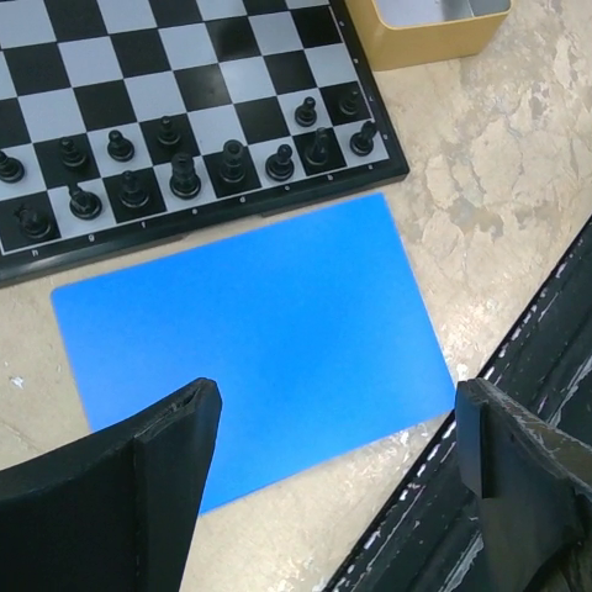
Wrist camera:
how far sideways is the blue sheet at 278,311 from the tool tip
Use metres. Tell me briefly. 0.054 m to the left, approximately.
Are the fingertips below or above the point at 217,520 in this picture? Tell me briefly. In the picture, the fingertips are above the point at 217,520.
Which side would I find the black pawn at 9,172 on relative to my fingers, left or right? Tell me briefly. left
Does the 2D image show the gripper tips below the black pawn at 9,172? Yes.
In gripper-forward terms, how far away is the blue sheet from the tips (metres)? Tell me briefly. Roughly 0.151 m ahead of the tips.
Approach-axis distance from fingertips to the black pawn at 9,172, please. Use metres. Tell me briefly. 0.181 m along the approach axis.
